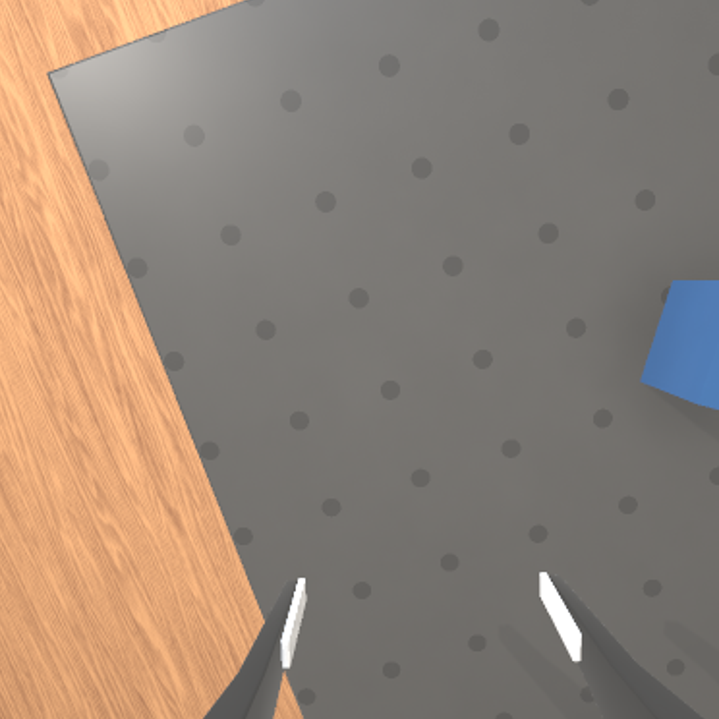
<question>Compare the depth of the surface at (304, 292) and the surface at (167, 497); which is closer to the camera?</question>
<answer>The surface at (304, 292) is closest.</answer>
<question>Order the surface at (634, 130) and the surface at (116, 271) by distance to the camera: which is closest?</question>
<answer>That would be the surface at (634, 130).</answer>
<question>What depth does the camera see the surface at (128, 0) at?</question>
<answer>The camera is 990 mm from the surface at (128, 0).</answer>
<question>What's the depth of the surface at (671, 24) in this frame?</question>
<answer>It's roughly 260 mm from the lens.</answer>
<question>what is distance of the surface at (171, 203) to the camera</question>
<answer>About 279 mm from the camera.</answer>
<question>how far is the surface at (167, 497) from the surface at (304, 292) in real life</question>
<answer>It's about 946 mm.</answer>
